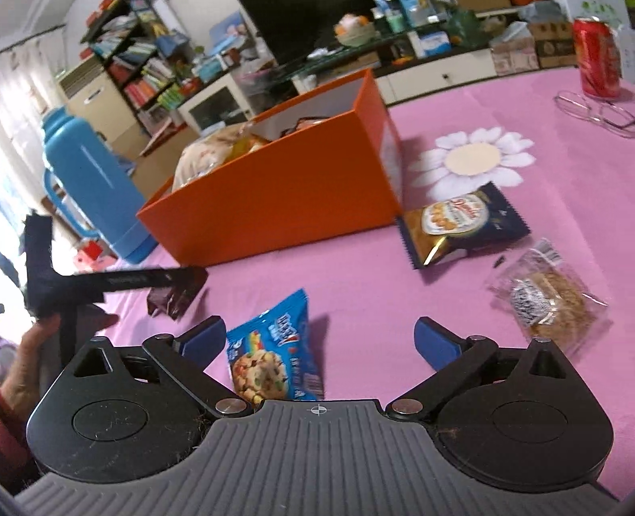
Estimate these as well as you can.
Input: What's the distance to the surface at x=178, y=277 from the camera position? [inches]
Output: About 10.7 in from the camera.
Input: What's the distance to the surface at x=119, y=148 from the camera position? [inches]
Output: About 76.8 in from the camera.
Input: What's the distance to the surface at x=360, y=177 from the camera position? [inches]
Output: About 8.7 in from the camera.
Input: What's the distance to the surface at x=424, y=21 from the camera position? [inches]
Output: About 42.6 in from the camera.
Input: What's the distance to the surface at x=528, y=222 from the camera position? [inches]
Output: About 7.0 in from the camera.
